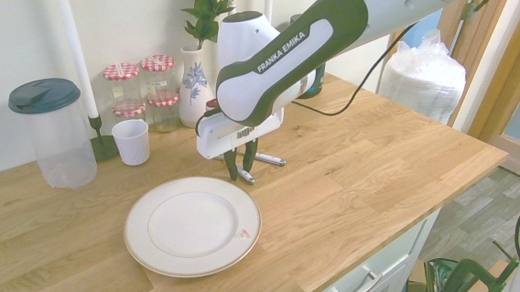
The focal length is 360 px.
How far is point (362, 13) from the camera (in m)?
0.379
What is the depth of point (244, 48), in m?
0.583
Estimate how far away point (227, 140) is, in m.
0.701
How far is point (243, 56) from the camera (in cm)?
59.0
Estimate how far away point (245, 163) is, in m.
0.813
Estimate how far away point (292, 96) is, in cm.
55.4
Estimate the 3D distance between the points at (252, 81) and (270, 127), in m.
0.279
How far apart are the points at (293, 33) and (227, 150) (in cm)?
33.7
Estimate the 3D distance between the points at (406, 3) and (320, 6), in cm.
8.7
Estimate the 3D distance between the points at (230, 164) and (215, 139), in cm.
9.5
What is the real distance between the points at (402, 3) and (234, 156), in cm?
44.0
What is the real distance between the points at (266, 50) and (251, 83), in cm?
5.0
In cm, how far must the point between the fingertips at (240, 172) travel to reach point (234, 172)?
3.4
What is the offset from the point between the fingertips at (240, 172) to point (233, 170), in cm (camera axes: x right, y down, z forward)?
-1.5, -0.5, -3.6
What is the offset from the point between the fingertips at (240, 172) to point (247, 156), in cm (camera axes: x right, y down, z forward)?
1.6, -3.5, -1.5
